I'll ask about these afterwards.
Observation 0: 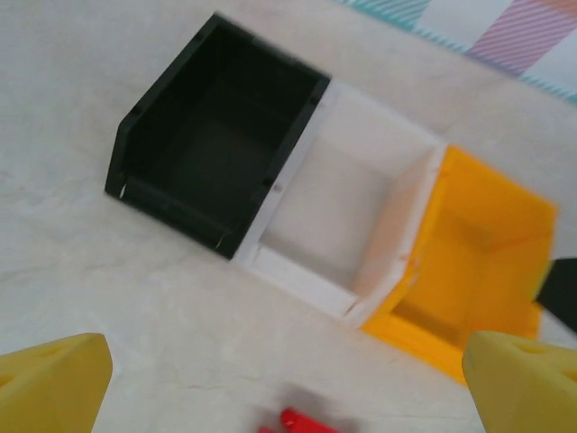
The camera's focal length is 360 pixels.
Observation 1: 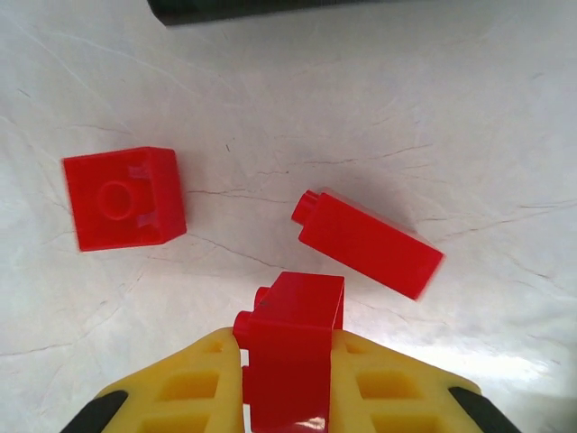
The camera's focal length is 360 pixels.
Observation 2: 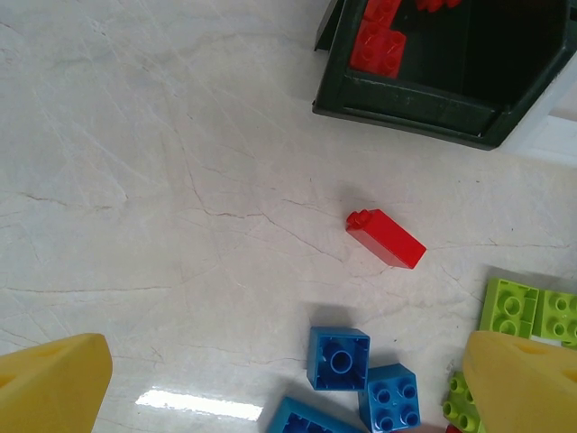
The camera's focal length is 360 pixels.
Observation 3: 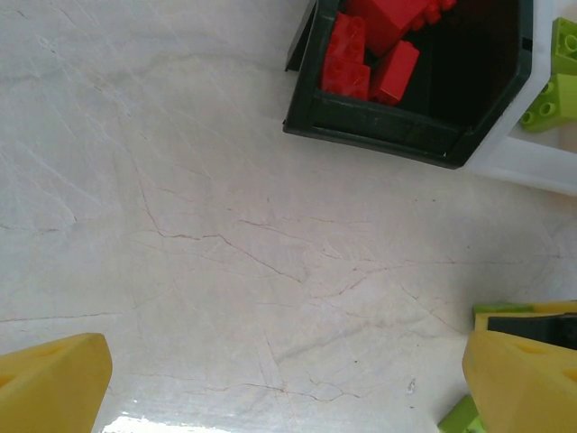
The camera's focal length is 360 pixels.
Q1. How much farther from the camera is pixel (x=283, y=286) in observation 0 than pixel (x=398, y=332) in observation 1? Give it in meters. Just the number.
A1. 0.171

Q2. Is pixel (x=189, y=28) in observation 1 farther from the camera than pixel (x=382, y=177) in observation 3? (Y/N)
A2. N

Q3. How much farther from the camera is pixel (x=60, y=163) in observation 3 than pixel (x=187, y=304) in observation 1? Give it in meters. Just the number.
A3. 0.061

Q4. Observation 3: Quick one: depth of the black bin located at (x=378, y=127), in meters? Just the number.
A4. 0.207

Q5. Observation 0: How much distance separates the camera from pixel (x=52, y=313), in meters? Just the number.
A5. 0.281

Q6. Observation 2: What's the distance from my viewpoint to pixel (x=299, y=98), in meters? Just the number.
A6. 0.232

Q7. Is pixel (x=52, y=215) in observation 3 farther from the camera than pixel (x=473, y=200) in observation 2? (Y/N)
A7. N

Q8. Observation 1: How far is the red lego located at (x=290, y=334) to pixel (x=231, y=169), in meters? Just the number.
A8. 0.074

